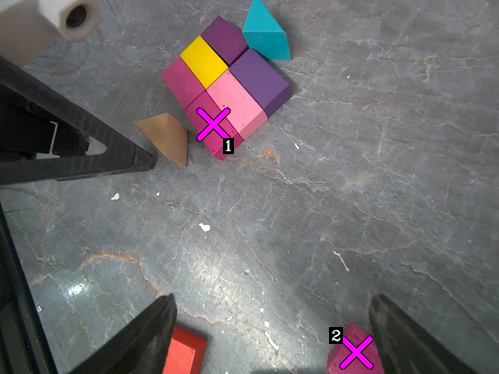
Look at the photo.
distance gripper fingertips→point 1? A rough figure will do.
6 in away.
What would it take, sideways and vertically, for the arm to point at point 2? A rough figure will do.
2 in right and 2 in down to line up with point 2.
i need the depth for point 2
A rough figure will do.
Close to 5 in.
